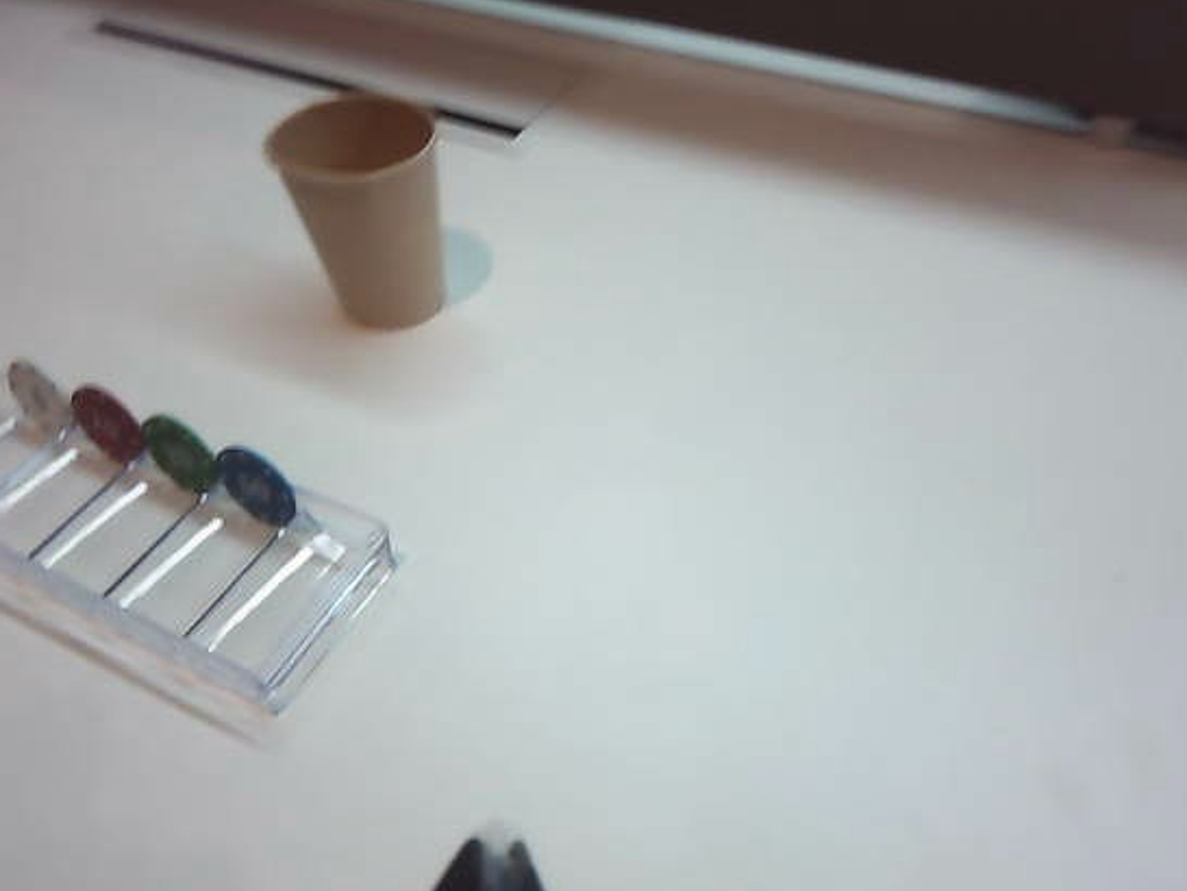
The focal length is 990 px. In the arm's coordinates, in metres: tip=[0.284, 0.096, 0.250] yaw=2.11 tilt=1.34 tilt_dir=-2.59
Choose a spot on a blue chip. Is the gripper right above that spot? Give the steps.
Blue chip: pixel (253, 485)
Spot straight below the gripper: below the image
Gap right in the image: about -0.134 m
Gap up in the image: about 0.224 m
Image right, in the arm's axes = (cos(yaw), sin(yaw)) = (cos(2.11), sin(2.11)) = (-0.513, 0.858)
Image up, in the arm's axes = (-sin(yaw), cos(yaw)) = (-0.858, -0.513)
Move = gap right * image right + gap up * image up = -0.134 * (-0.513, 0.858) + 0.224 * (-0.858, -0.513) = (-0.123, -0.230) m
Goal = tip + move = (0.284, 0.096) + (-0.123, -0.230) = (0.161, -0.134) m
Distance to move = sqrt((-0.123)^2 + (-0.230)^2) = 0.261 m
Lined up (within 0.02 m)? 0.261 >= 0.02, so no
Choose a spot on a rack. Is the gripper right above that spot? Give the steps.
Rack: pixel (142, 559)
Spot straight below the gripper: below the image
Gap right in the image: about -0.176 m
Gap up in the image: about 0.201 m
Image right, in the arm's axes = (cos(yaw), sin(yaw)) = (cos(2.11), sin(2.11)) = (-0.513, 0.858)
Image up, in the arm's axes = (-sin(yaw), cos(yaw)) = (-0.858, -0.513)
Move = gap right * image right + gap up * image up = -0.176 * (-0.513, 0.858) + 0.201 * (-0.858, -0.513) = (-0.082, -0.254) m
Goal = tip + move = (0.284, 0.096) + (-0.082, -0.254) = (0.202, -0.158) m
Distance to move = sqrt((-0.082)^2 + (-0.254)^2) = 0.267 m
Lined up (within 0.02 m)? 0.267 >= 0.02, so no
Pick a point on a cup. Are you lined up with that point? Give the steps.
Cup: pixel (361, 209)
Spot straight below the gripper: below the image
Gap right in the image: about -0.100 m
Gap up in the image: about 0.332 m
Image right, in the arm's axes = (cos(yaw), sin(yaw)) = (cos(2.11), sin(2.11)) = (-0.513, 0.858)
Image up, in the arm's axes = (-sin(yaw), cos(yaw)) = (-0.858, -0.513)
Move = gap right * image right + gap up * image up = -0.100 * (-0.513, 0.858) + 0.332 * (-0.858, -0.513) = (-0.234, -0.256) m
Goal = tip + move = (0.284, 0.096) + (-0.234, -0.256) = (0.050, -0.160) m
Distance to move = sqrt((-0.234)^2 + (-0.256)^2) = 0.347 m
Lined up (within 0.02 m)? 0.347 >= 0.02, so no
